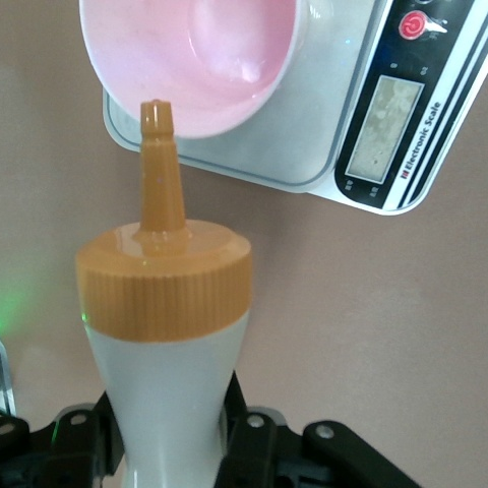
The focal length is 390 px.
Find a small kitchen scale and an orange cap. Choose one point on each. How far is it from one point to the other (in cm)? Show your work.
Small kitchen scale: pixel (386, 113), depth ≈ 20.6 cm
Orange cap: pixel (163, 281), depth ≈ 9.0 cm
Offset across the image ≈ 13.1 cm
Depth offset = 20.6 - 9.0 = 11.6 cm
Straight-line distance = √(offset across the image² + depth offset²) = √(13.1² + 11.6²) = 17.5 cm
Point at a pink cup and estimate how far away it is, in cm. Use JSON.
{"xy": [214, 60], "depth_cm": 19.9}
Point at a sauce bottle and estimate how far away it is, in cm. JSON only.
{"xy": [165, 391], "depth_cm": 10.3}
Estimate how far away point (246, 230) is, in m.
0.29
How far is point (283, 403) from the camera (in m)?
0.36
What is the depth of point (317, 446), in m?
0.10
